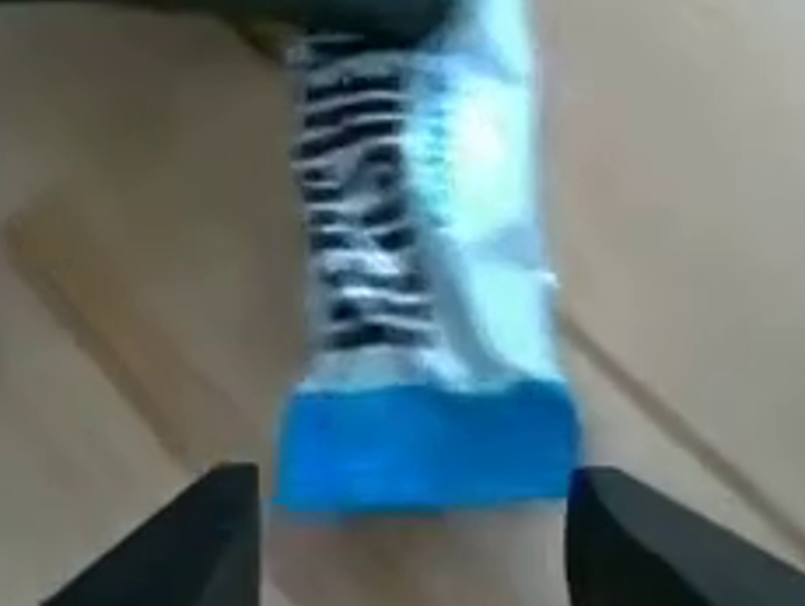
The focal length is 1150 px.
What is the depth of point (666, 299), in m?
0.126
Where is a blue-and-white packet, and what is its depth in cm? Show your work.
Position in the image: (432, 408)
Opposite edges: (295, 145), (533, 145)
Apparent size = 533 - 295 = 238 px
Real size ~ 2.8 cm
Depth = focal length * real size / apparent size = 1150 * 2.8 / 238 = 13.5 cm
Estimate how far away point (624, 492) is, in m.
0.100
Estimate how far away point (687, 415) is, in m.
0.123
